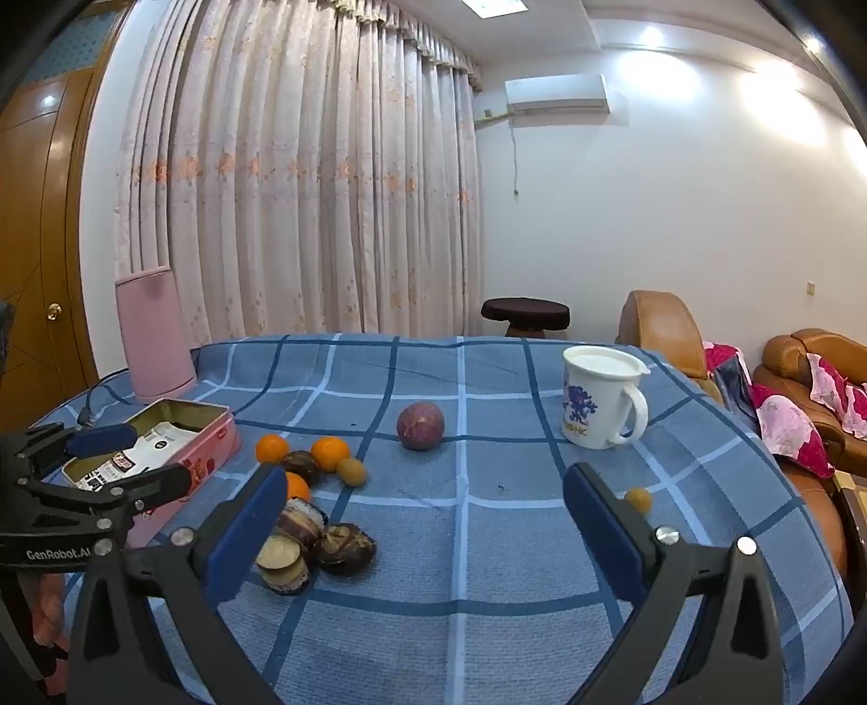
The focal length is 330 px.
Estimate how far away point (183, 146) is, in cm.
75.3
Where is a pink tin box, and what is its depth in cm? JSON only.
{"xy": [215, 441], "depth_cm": 29.9}
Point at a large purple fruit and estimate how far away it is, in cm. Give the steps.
Location: (420, 422)
Endpoints: (396, 426), (444, 426)
Size in the image = 444 - 396 = 48 px
True size ≈ 4.8 cm
Distance = focal length * true size / size in the image = 330 * 4.8 / 48 = 33.0 cm
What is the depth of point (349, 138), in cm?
129.1
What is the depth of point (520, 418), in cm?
40.3
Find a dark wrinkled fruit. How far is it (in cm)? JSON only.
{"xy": [344, 549], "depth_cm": 19.3}
